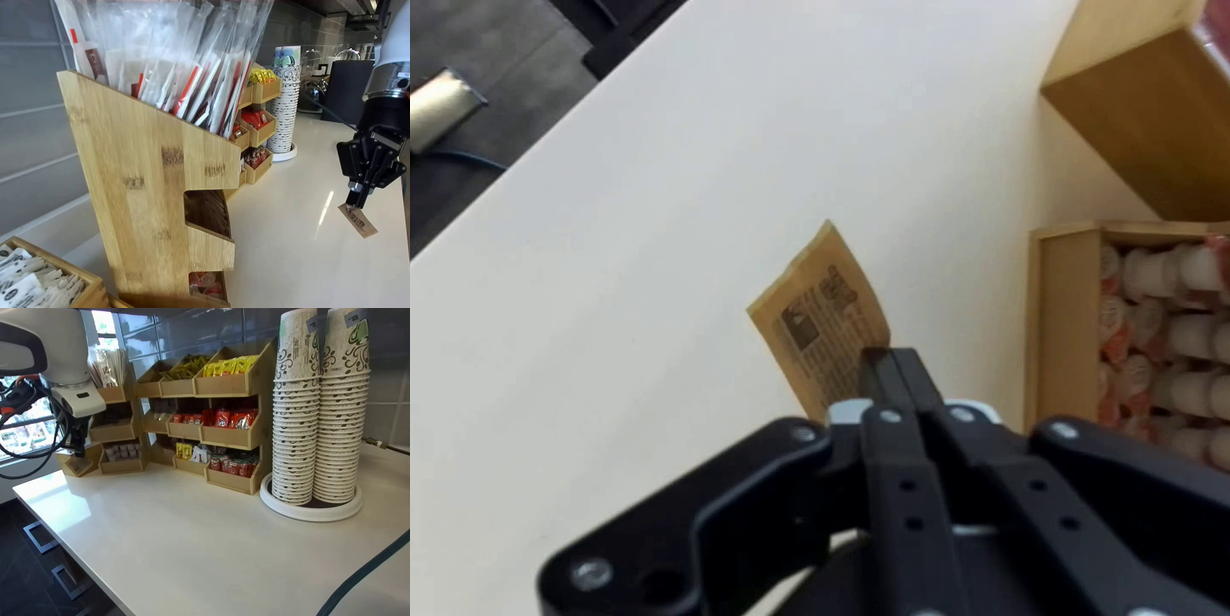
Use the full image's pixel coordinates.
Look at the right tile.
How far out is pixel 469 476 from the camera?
0.876ft

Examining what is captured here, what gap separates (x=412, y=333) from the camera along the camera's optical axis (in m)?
0.257

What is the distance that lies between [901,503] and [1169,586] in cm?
3.4

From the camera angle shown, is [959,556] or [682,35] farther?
[682,35]

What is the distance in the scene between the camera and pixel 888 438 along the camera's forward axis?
121 mm

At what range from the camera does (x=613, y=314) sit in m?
0.296

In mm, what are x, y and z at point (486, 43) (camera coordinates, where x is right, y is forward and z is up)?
(-568, 1035, 450)

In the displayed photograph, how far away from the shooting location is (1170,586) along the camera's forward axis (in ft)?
0.256

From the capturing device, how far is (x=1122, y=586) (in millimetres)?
77

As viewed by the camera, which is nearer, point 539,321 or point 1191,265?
point 539,321

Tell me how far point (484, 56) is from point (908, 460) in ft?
3.894

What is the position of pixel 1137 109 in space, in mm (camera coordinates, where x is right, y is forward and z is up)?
(207, 428, 130)

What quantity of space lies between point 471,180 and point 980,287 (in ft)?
3.085

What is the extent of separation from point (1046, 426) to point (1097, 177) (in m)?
0.396

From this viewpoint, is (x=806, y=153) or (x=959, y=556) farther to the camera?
(x=806, y=153)

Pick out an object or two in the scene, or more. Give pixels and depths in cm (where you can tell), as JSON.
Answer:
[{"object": "packet", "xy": [823, 320]}, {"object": "creamer bin", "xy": [1065, 326], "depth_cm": 40.3}]

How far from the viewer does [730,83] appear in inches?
12.79

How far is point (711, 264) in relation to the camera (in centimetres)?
32.0
